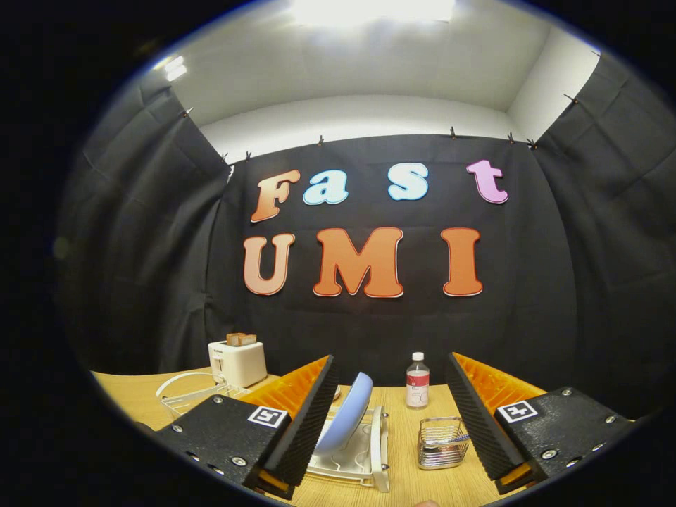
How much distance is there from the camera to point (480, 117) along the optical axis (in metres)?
1.493

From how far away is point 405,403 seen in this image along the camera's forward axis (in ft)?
1.541

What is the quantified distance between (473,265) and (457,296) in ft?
0.500

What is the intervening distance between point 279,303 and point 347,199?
0.580m

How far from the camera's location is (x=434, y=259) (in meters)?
0.795

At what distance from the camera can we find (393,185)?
0.956 m

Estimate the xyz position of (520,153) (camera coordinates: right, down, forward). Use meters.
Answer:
(0.932, -0.656, 0.841)

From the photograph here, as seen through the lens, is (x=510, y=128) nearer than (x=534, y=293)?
No

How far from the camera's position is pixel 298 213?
40.81 inches

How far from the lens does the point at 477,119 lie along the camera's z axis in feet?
4.877

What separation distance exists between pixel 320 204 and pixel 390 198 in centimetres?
31.0

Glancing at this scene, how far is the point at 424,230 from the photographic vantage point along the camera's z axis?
2.766 ft

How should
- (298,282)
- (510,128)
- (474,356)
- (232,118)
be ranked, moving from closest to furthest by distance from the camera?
(474,356), (298,282), (510,128), (232,118)

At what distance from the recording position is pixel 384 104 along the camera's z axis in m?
1.704

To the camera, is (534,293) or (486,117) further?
(486,117)

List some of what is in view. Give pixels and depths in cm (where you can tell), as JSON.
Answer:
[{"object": "light wooden table", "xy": [417, 486]}, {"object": "pale blue round plate", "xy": [345, 422]}, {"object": "white toaster", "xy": [237, 362], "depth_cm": 56.0}, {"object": "clear bottle", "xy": [417, 382]}, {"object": "small wire mesh basket", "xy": [442, 443]}, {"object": "white plastic dish rack", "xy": [359, 461]}]

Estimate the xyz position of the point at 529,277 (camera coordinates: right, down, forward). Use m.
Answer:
(0.710, 0.100, 0.642)

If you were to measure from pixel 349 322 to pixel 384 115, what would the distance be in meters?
1.880
